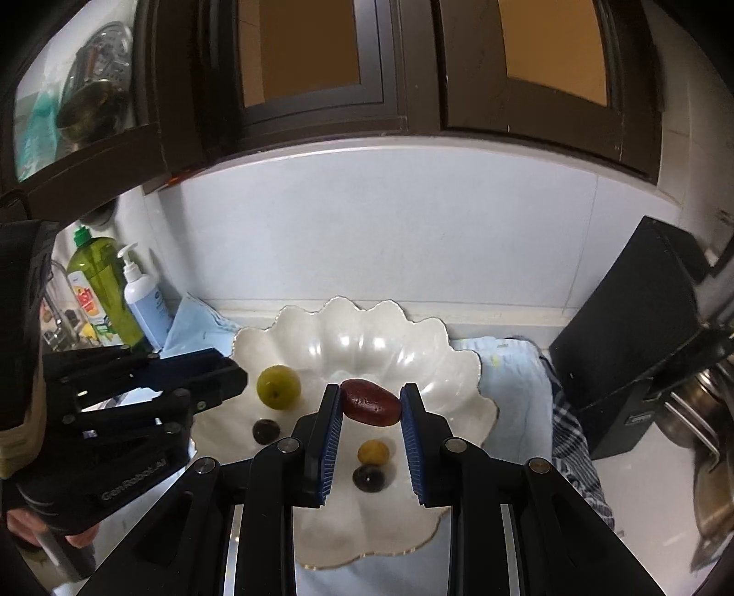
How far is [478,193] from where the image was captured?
25.3 centimetres

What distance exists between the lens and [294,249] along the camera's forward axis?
1.059 ft

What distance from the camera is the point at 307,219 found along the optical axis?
0.297 m

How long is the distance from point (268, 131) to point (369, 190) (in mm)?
241

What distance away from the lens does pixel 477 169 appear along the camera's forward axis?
0.238 meters

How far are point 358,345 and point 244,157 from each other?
0.912 ft

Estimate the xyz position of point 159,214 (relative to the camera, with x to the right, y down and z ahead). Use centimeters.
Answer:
(-30.5, -14.5, 30.3)

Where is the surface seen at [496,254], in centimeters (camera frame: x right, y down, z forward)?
(14.1, -6.9, 29.3)

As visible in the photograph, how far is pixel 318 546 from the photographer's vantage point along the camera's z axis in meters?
0.145

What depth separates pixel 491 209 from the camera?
0.858ft

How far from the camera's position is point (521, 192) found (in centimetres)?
24.3

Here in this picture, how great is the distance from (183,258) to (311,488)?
407 millimetres

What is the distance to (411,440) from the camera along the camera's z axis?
9.0 cm

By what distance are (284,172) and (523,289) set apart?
0.309 meters

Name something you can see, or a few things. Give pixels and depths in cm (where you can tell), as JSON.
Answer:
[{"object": "dark red oval fruit", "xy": [370, 402], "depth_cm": 12.4}, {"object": "white pump bottle", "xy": [146, 298], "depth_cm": 32.8}, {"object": "green fruit", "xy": [278, 384], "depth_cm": 27.0}, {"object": "black box", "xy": [633, 321]}, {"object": "green bottle", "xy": [99, 284]}, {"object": "pale back wall", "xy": [390, 229], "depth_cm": 29.4}]

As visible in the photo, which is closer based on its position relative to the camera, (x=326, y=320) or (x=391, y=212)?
(x=391, y=212)

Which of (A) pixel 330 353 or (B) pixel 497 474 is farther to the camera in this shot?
(A) pixel 330 353

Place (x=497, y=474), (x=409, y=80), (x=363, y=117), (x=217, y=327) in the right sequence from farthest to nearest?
(x=217, y=327), (x=363, y=117), (x=409, y=80), (x=497, y=474)
